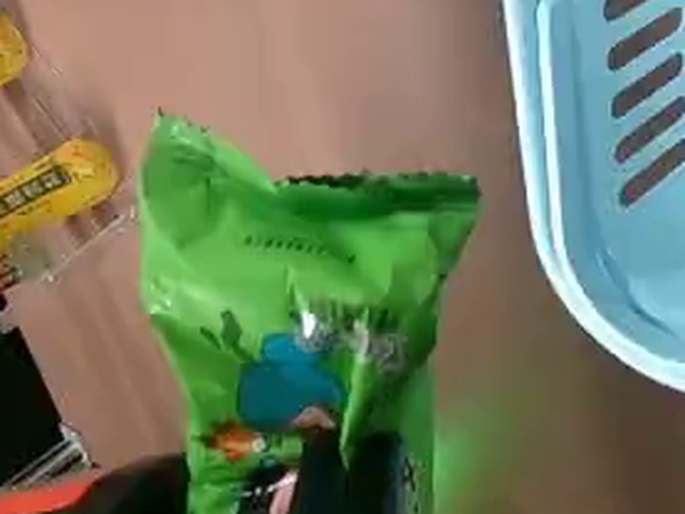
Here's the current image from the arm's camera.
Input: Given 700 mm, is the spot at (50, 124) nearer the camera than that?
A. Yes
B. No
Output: B
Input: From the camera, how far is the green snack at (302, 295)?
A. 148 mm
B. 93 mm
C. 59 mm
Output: A
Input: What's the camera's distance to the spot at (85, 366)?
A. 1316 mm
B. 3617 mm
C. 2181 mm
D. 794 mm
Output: A
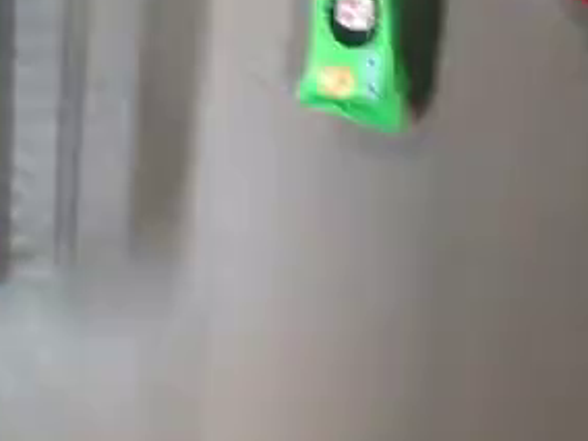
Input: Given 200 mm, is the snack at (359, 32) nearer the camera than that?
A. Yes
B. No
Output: B
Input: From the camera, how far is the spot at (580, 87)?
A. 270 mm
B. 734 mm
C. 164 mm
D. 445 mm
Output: D
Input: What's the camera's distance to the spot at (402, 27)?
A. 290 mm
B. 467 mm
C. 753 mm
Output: B
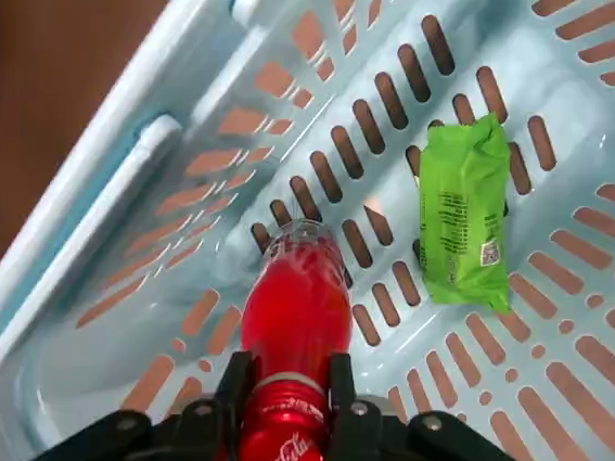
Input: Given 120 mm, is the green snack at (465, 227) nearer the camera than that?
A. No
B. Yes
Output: A
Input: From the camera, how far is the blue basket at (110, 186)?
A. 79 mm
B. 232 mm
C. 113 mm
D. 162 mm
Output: C
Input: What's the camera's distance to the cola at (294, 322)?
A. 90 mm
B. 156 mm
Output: B
